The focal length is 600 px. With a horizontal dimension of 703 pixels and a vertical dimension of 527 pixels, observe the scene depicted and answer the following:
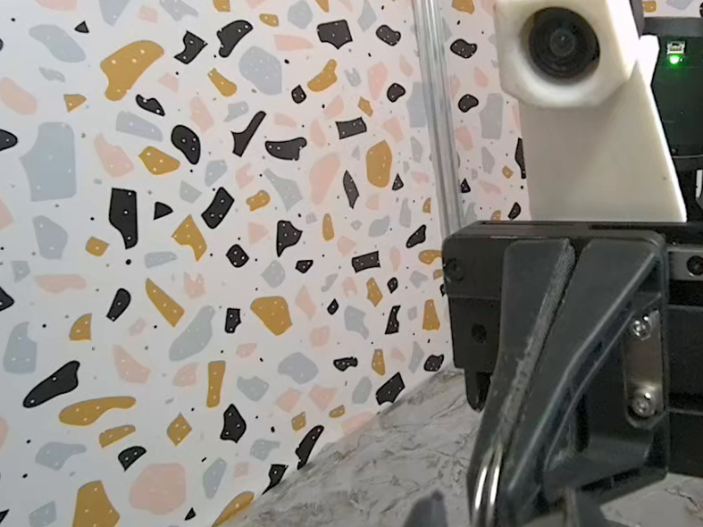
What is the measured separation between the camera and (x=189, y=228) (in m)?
0.749

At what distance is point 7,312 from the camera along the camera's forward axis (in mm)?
655

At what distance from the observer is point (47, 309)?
67.2cm

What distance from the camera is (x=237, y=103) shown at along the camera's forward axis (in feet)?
2.528

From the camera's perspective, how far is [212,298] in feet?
2.540

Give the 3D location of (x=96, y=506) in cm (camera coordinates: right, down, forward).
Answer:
(-24.0, 22.1, 71.8)

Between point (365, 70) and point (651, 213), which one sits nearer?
point (651, 213)

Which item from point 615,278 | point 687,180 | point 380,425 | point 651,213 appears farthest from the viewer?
point 380,425

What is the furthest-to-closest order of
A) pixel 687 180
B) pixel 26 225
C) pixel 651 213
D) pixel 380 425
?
pixel 380 425 > pixel 26 225 > pixel 687 180 > pixel 651 213

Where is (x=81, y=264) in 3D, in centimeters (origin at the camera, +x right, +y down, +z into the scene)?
(-25.3, -0.5, 68.8)

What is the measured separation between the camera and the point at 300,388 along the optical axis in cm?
86.2

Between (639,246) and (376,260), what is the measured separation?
0.777 meters

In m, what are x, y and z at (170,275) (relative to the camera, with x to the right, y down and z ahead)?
(-0.188, 0.008, 0.743)

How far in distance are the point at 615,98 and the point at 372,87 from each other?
77.0 centimetres

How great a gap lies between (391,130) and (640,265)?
803mm

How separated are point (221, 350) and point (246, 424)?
97 millimetres

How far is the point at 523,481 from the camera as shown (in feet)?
0.387

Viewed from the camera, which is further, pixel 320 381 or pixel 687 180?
pixel 320 381

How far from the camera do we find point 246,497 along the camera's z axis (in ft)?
2.714

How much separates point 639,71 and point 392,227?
797mm

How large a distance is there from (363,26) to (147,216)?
1.261 feet

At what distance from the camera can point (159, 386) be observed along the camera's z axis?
74.6cm

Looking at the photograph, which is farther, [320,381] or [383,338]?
[383,338]
